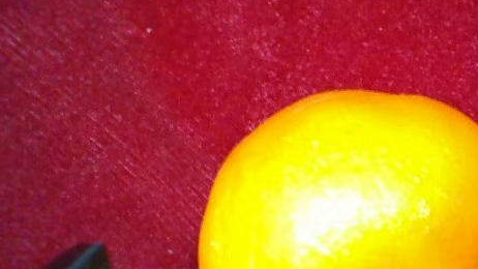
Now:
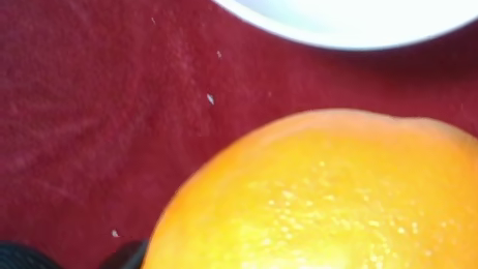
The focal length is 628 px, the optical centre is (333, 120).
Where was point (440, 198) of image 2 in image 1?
moved
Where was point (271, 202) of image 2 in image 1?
moved
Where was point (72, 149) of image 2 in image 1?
out of view
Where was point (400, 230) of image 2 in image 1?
moved
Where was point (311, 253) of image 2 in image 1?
moved
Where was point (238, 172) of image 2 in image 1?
moved
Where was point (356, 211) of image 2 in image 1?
moved
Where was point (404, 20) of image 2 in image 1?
out of view
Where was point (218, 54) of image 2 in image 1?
out of view
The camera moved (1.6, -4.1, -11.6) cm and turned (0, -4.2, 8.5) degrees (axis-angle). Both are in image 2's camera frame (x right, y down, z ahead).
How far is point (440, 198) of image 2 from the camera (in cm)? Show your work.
Same point in image 1: it moved, so can't triangulate
Estimated depth ~ 8.3 cm
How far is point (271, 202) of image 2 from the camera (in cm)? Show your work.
Same point in image 1: it moved, so can't triangulate
Estimated depth ~ 8.3 cm
